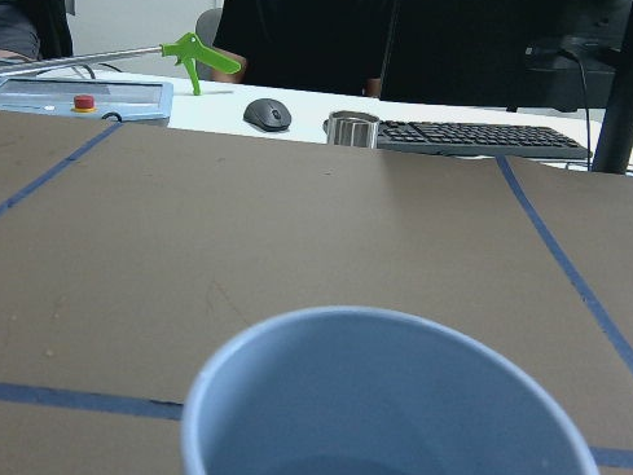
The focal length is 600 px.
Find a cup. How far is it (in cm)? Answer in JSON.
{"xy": [339, 401], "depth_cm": 15.4}
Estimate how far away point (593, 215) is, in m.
0.513
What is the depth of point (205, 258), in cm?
38.4
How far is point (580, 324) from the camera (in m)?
0.351
